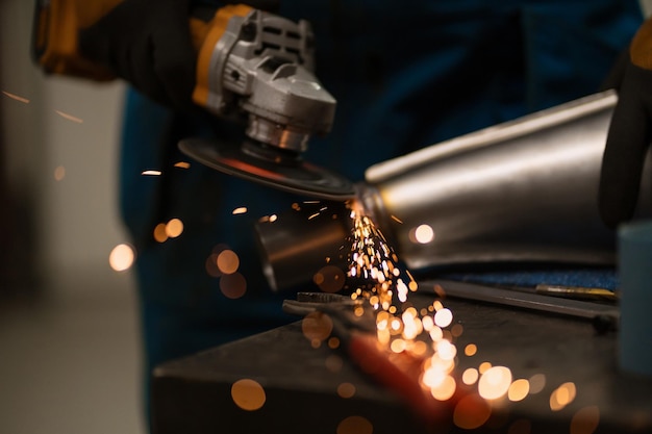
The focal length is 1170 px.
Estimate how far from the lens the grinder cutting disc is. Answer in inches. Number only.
31.8
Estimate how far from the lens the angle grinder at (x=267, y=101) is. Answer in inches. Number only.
32.0
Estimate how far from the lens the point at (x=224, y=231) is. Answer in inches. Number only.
40.9
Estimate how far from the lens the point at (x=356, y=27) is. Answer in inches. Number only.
40.3
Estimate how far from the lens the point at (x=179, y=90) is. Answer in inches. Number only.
35.7
